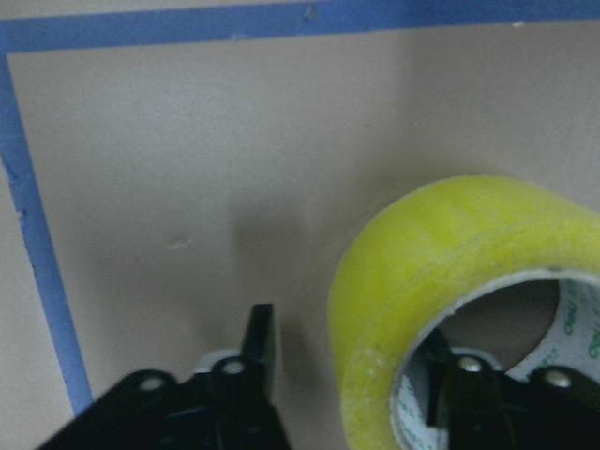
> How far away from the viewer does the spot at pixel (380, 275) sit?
13.1 centimeters
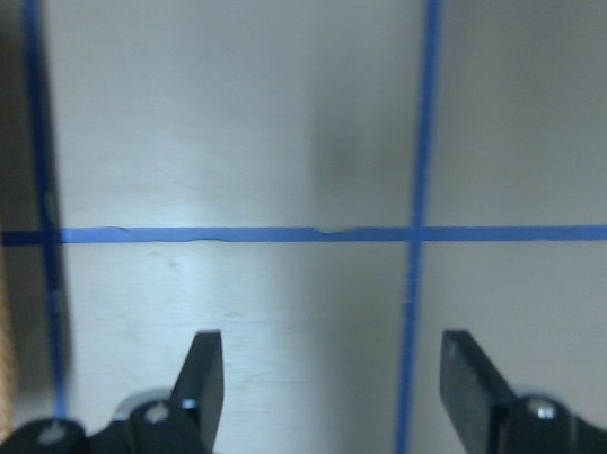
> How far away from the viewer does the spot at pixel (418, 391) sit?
36.5 centimeters
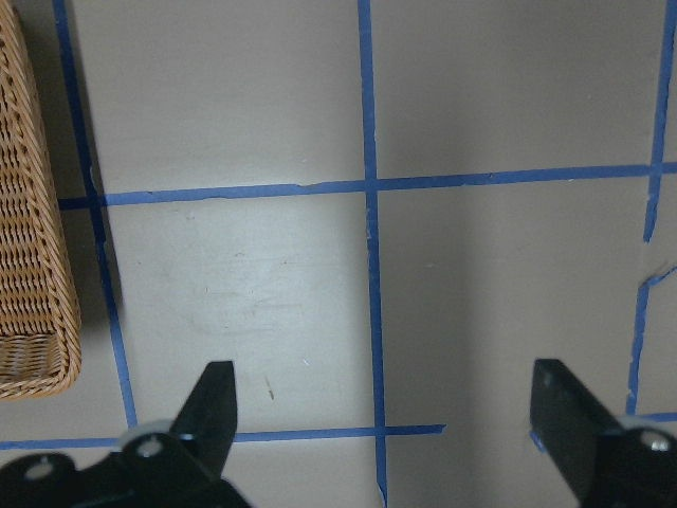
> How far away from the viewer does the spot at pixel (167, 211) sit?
42.7 centimeters
